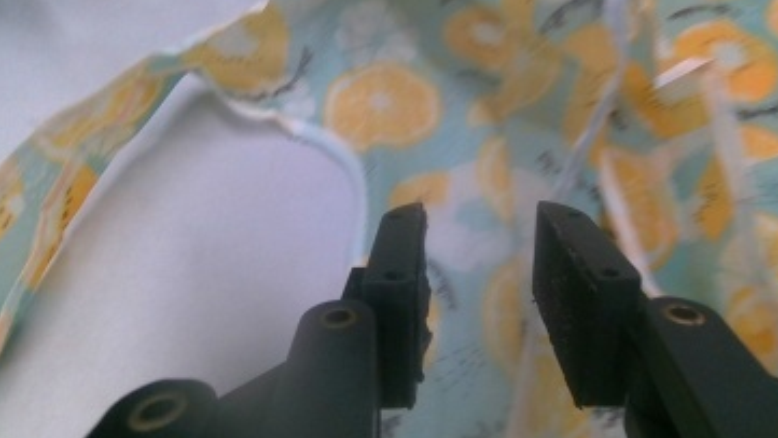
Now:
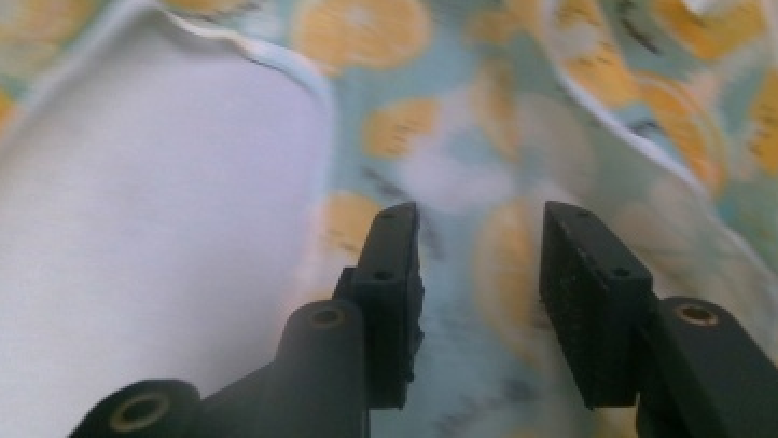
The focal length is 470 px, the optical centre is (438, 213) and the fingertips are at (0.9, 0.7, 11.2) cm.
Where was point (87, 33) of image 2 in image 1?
[153, 116]
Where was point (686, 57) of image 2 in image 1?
[648, 134]
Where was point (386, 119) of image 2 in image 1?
[406, 191]
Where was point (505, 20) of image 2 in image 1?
[503, 102]
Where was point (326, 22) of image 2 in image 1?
[352, 104]
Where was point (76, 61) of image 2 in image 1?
[142, 137]
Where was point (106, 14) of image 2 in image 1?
[168, 98]
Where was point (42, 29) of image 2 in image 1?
[121, 116]
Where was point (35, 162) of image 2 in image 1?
[114, 228]
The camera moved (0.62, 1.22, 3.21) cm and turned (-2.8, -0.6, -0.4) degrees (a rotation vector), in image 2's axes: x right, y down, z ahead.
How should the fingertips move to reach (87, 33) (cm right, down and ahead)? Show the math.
Same point in image 1: (153, 116)
Lens distortion: small
With the camera's turn undone = (153, 116) rotated by (2.8, 0.6, 0.4) degrees = (157, 90)
Parallax in x = 157 - 87 = 70 px
Pixels from centre = 157 - 438 = -281 px
Depth = (focal length * move right - pixels from centre * move ahead) / parallax = (470 * 0.62 - (-281) * 3.21) / 70 = (291.4 - (-902.01)) / 70 = 1193.41 / 70 = 17.0 cm
Right of the camera: about -12.9 cm
Down from the camera: about -6.6 cm
Offset = (right, down, depth) - fingertips = (-12.9, -6.6, 17.0) - (0.9, 0.7, 11.2) = (-13.8, -7.3, 5.8) cm
Between the fingers? no
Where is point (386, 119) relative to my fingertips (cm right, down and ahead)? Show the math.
Same point in image 1: (406, 191)
Lens distortion: small
With the camera's turn undone = (406, 191) rotated by (2.8, 0.6, 0.4) degrees = (411, 168)
Parallax in y = 168 - 119 = 49 px
Pixels from centre = 168 - 213 = -45 px
Depth = (focal length * move down - pixels from centre * move ahead) / parallax = (470 * 1.22 - (-45) * 3.21) / 49 = (573.4 - (-144.45)) / 49 = 717.85 / 49 = 14.7 cm
Right of the camera = (x - centre x) * depth / focal length = (386 - 438) * 14.7 / 470 = -1.6 cm
Down from the camera = (y - centre y) * depth / focal length = (119 - 213) * 14.7 / 470 = -2.9 cm
Offset = (right, down, depth) - fingertips = (-1.6, -2.9, 14.7) - (0.9, 0.7, 11.2) = (-2.5, -3.6, 3.5) cm
Between the fingers? no
